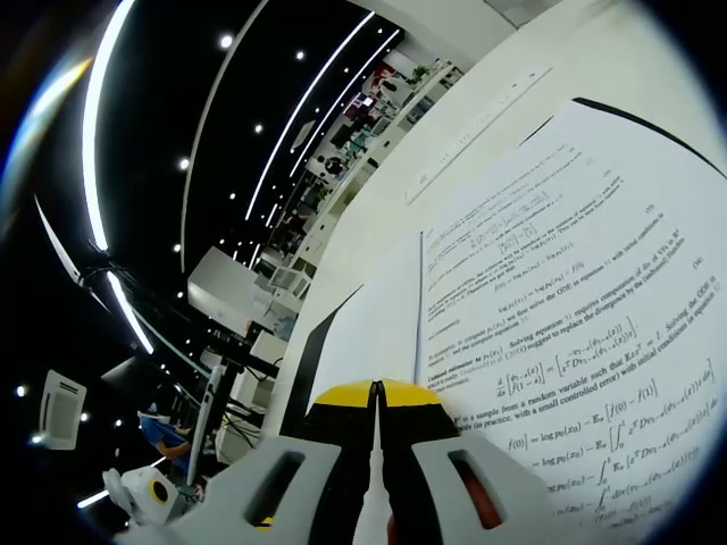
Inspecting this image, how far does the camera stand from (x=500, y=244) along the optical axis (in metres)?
0.118

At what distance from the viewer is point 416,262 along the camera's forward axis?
195 millimetres

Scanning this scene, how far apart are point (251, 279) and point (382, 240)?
14.702 ft

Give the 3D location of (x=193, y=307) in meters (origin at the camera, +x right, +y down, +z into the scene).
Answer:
(-3.792, 0.618, 4.035)

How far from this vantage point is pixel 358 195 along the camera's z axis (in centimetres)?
87.5

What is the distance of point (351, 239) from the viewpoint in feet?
1.728

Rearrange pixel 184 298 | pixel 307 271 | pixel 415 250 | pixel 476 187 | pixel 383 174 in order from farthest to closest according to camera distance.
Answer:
pixel 184 298 → pixel 307 271 → pixel 383 174 → pixel 415 250 → pixel 476 187

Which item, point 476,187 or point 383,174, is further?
point 383,174

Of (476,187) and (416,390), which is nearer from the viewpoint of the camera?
(416,390)

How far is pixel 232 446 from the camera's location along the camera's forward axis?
1.079 meters

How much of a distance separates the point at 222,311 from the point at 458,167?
15.524 ft

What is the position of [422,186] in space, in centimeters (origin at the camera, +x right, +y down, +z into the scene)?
(6.7, -12.5, 30.7)

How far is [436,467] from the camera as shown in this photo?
0.153 ft

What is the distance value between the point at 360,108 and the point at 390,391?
5214 mm

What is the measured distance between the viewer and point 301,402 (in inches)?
10.64

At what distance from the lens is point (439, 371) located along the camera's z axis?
0.111 meters

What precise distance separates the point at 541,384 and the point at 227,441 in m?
1.755

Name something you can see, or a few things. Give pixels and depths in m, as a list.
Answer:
- printed page [568,341]: 0.061 m
